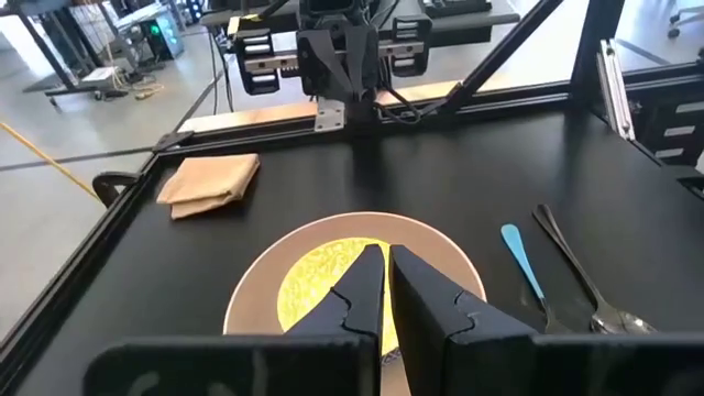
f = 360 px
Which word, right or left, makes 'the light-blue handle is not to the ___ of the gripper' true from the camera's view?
left
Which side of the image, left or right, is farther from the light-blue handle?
left
